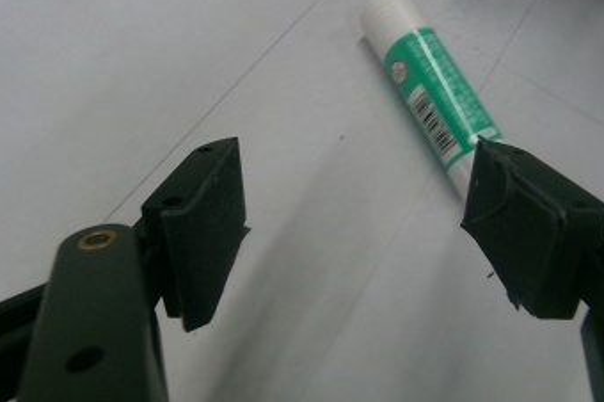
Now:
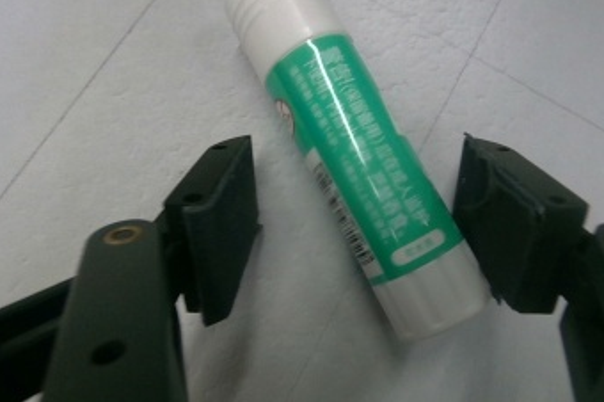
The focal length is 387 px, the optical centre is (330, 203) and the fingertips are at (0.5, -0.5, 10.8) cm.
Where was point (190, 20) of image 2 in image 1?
[328, 25]
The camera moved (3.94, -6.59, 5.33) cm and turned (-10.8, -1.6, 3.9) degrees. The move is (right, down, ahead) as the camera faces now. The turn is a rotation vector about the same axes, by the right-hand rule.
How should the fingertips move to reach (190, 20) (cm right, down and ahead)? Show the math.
Match in image 1: (328, 25)
Lens distortion: small
With the camera's turn undone = (328, 25) rotated by (10.8, 1.6, -3.9) degrees = (323, -73)
Shift in x = 323 - 190 = 133 px
Pixels from centre = 323 - 330 = -7 px
Depth = (focal length * move right - pixels from centre * move ahead) / shift = (387 * 3.94 - (-7) * 5.33) / 133 = (1524.78 - (-37.31)) / 133 = 1562.09 / 133 = 11.7 cm
Right of the camera = (x - centre x) * depth / focal length = (190 - 330) * 11.7 / 387 = -4.2 cm
Down from the camera = (y - centre y) * depth / focal length = (20 - 203) * 11.7 / 387 = -5.5 cm
Offset = (right, down, depth) - fingertips = (-4.2, -5.5, 11.7) - (0.5, -0.5, 10.8) = (-4.7, -5.0, 0.9) cm
Between the fingers? no
